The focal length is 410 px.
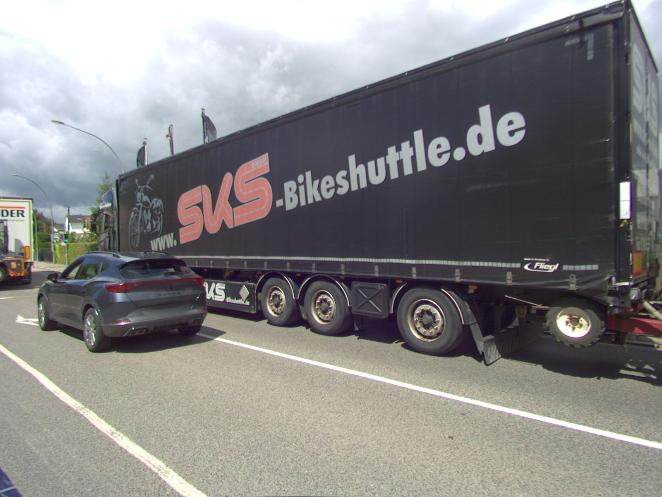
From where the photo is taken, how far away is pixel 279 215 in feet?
25.9

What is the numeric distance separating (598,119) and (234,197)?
6.64m

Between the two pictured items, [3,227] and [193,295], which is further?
[3,227]

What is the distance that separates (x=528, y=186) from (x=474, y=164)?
73cm

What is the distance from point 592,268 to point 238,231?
643 centimetres

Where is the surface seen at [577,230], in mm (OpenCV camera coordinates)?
(2667, -191, 4695)

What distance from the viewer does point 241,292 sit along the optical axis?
8608 mm

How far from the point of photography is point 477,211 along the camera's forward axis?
538 centimetres

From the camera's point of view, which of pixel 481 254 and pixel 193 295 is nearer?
pixel 481 254

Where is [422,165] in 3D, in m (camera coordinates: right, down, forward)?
(1.27, -1.12, 5.88)

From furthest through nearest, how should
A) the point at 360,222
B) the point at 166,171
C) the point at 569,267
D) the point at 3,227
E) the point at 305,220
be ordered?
the point at 3,227 > the point at 166,171 > the point at 305,220 > the point at 360,222 > the point at 569,267

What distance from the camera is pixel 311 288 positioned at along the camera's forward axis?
7808 mm

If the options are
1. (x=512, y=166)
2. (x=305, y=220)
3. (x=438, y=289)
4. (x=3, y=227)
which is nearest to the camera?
(x=512, y=166)

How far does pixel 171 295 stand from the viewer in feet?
18.6

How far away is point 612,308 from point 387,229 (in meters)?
2.84

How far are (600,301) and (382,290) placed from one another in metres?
2.73

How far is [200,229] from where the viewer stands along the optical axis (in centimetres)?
990

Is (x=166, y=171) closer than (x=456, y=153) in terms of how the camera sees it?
No

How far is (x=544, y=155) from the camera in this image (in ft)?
15.9

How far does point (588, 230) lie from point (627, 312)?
94 centimetres

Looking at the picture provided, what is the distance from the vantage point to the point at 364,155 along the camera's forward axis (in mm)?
6593

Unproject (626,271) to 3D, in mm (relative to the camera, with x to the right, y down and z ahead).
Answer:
(2955, 221, 4377)

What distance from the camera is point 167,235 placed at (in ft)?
36.1
